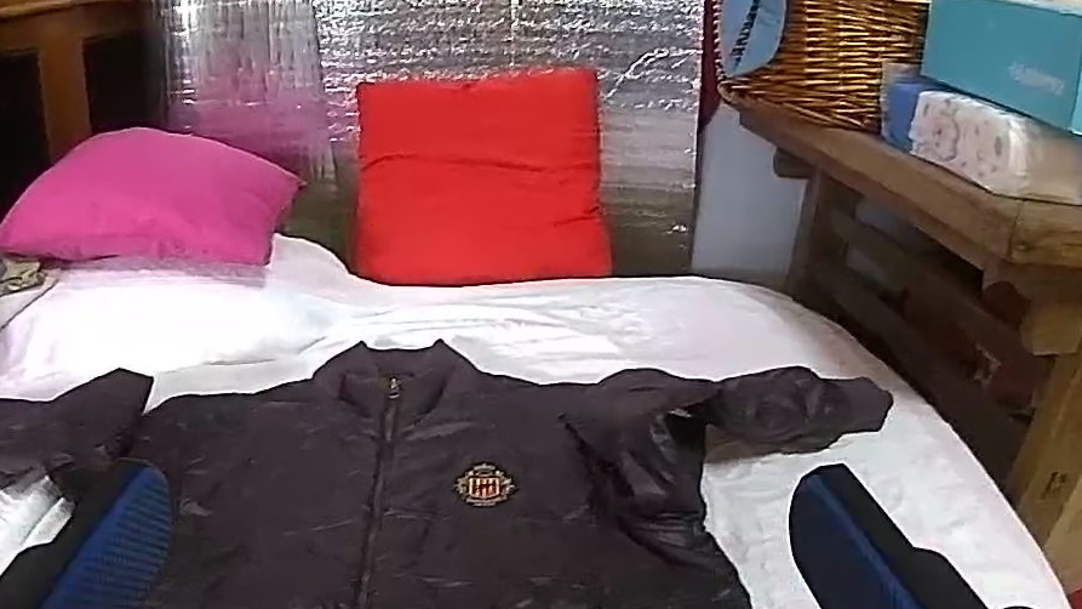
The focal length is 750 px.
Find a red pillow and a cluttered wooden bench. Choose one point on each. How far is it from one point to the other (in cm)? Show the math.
Red pillow: at (481, 192), depth ≈ 114.9 cm
Cluttered wooden bench: at (1069, 228), depth ≈ 49.6 cm
Difference in the image plane ≈ 51.1 cm
Depth difference = 114.9 - 49.6 = 65.3 cm
Straight-line distance = sqrt(difference in the image plane^2 + depth difference^2) = sqrt(51.1^2 + 65.3^2) = 82.9 cm
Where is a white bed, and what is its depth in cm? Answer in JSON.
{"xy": [584, 325], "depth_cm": 91.6}
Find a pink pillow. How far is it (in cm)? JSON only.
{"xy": [148, 198], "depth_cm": 87.2}
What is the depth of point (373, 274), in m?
1.093
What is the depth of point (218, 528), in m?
0.541
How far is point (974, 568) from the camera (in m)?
0.464
